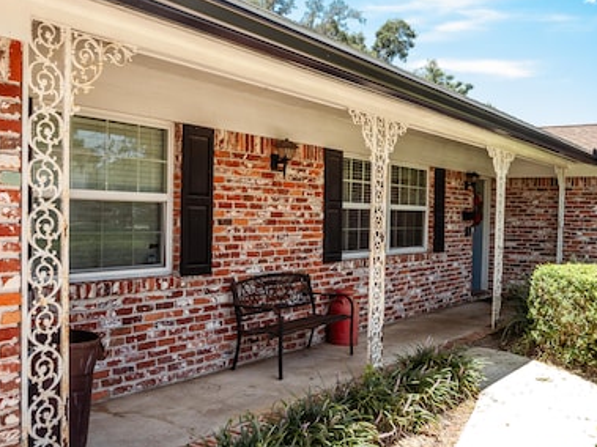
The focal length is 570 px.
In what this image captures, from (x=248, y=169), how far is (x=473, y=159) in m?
5.35

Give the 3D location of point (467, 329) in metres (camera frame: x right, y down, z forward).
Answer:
(2.39, 1.50, 7.87)

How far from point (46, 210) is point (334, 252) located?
466 centimetres

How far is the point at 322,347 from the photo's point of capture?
6.99 m

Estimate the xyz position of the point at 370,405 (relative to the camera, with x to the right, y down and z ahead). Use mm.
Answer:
(567, 1415, 4379)

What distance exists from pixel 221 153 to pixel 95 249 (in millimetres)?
1558

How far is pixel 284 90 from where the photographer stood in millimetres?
4374

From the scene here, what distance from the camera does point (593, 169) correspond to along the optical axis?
9800 mm

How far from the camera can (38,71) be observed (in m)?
3.13

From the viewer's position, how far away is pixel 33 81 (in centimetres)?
313

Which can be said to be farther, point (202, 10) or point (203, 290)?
point (203, 290)

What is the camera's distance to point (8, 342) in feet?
9.66

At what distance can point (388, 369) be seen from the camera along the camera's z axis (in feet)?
18.0

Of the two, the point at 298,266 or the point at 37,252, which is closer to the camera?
the point at 37,252

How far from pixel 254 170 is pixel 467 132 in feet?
8.16

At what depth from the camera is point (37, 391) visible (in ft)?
10.2

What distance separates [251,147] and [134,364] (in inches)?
96.7

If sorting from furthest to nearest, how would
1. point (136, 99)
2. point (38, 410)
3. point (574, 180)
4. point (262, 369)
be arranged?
point (574, 180), point (262, 369), point (136, 99), point (38, 410)

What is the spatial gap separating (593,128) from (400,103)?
902 centimetres

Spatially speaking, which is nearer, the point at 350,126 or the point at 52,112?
the point at 52,112

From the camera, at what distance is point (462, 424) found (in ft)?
14.8

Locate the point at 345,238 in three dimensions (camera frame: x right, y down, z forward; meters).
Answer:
(0.67, 0.21, 7.90)

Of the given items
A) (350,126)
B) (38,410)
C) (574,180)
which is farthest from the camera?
(574,180)
